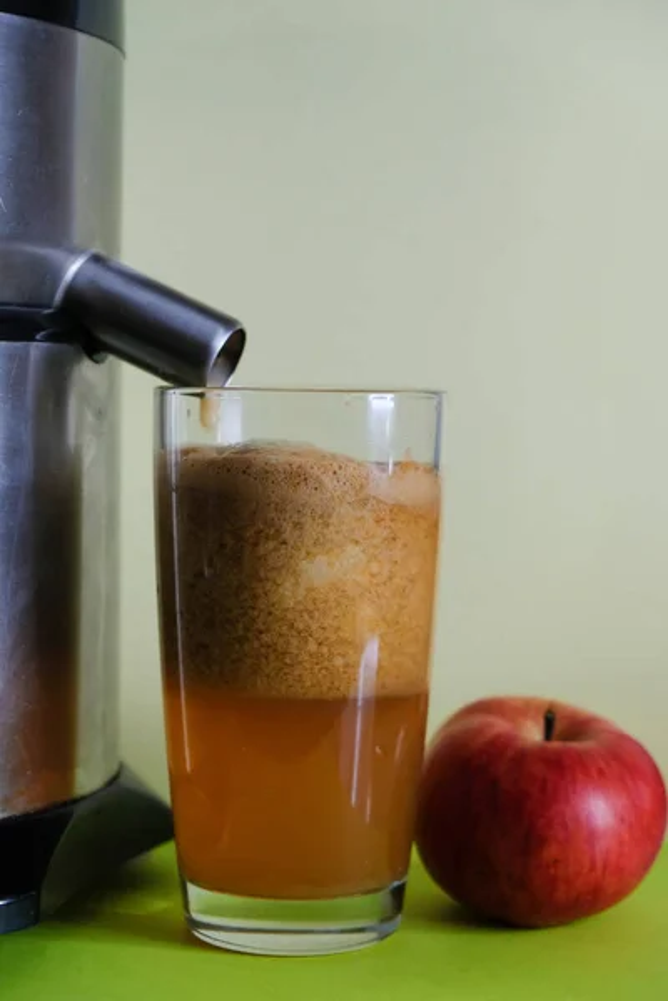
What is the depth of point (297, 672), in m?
0.626
